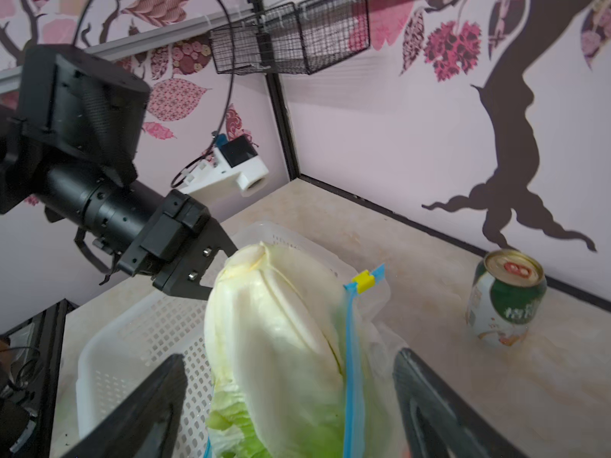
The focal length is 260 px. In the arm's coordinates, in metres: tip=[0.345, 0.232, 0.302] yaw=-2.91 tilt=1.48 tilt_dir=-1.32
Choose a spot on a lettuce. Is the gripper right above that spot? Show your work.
Lettuce: pixel (274, 337)
Going straight down, the gripper lands: below the picture
Offset right in the picture ≈ -0.012 m
Offset up in the picture ≈ 0.028 m
Picture right, in the arm's axes = (cos(yaw), sin(yaw)) = (cos(-2.91), sin(-2.91)) = (-0.973, -0.230)
Picture up, in the arm's axes = (-sin(yaw), cos(yaw)) = (0.230, -0.973)
Move = offset right × picture right + offset up × picture up = -0.012 × (-0.973, -0.230) + 0.028 × (0.230, -0.973) = (0.018, -0.024) m
New position = tip + move = (0.345, 0.232) + (0.018, -0.024) = (0.363, 0.208) m
Length of the move = √(0.018² + (-0.024)²) = 0.030 m
Lined up (within 0.02 m)? 0.030 ≥ 0.02, so no
